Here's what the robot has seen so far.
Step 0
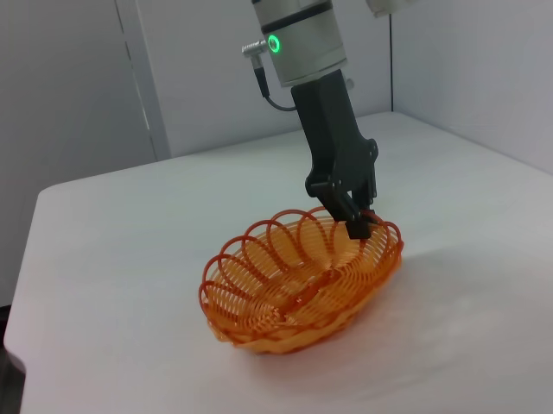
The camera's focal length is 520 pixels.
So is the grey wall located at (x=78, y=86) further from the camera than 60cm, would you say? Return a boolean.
true
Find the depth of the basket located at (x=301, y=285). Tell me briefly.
Maybe 44.9cm.
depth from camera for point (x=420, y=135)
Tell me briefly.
Looks like 78.6cm.
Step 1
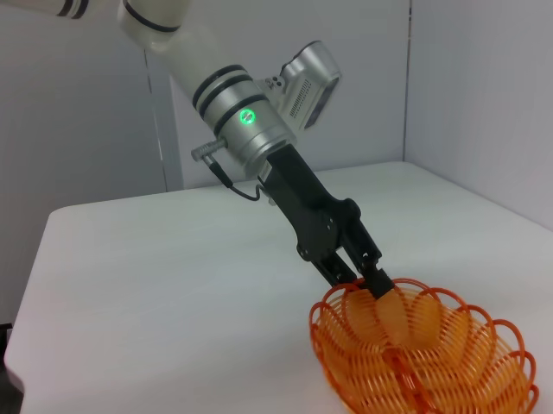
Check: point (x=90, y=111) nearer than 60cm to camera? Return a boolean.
false
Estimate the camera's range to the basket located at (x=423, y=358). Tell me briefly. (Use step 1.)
Estimated at 39.0cm.
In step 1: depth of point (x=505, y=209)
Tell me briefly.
The camera is 69.5cm from point (x=505, y=209).
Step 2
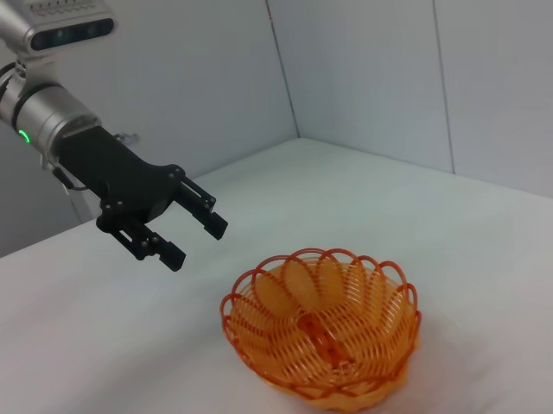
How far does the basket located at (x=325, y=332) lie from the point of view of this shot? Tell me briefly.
Somewhere near 40.6cm.
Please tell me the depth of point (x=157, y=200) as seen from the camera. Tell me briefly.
Maybe 39.2cm.
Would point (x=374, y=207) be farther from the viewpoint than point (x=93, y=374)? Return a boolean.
true
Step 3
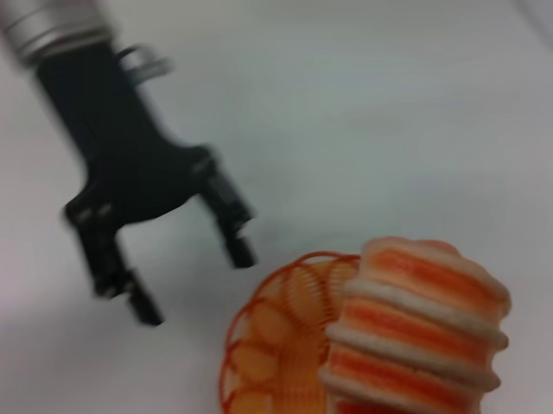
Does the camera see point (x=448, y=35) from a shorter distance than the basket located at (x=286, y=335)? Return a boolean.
false
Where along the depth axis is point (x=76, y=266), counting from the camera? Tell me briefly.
Close to 38.8cm.
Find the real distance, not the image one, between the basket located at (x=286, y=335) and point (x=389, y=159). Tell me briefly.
About 18.4cm.
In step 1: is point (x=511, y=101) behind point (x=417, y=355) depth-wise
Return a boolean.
true
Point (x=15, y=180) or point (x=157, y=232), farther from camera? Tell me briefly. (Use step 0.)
Point (x=15, y=180) is the more distant one.
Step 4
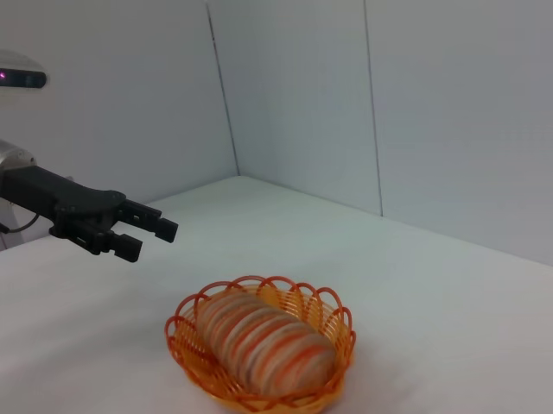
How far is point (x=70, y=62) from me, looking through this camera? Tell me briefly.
Depth: 80.9cm.
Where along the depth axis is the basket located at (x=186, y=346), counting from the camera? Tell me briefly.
I'd estimate 42.6cm.
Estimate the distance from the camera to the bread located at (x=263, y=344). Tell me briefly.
Depth: 37.0cm.
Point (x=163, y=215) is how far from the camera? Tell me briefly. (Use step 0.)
Maybe 64.1cm.
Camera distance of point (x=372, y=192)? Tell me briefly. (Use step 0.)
The depth is 44.9cm.
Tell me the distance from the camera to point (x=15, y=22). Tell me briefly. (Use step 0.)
94.1cm from the camera.
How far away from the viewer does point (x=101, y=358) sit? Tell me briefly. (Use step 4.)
That's 48.8cm.
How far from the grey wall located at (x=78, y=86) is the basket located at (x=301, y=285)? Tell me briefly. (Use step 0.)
76.1cm
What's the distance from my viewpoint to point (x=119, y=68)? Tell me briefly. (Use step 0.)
Somewhere near 102.9cm.
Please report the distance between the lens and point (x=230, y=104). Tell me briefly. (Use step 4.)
It's 96.0cm away.
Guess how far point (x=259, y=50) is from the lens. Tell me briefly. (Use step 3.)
Roughly 52.8cm.
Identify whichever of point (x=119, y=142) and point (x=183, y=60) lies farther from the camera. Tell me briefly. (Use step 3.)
I think point (x=183, y=60).
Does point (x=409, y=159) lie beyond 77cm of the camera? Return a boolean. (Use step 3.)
false
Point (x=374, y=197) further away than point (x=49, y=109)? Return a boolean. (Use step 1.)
false
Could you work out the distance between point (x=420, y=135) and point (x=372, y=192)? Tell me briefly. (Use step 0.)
The distance is about 37.4cm.
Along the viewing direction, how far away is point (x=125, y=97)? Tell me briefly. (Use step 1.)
Depth: 104.3cm.
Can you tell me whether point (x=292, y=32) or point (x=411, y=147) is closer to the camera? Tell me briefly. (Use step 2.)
point (x=411, y=147)
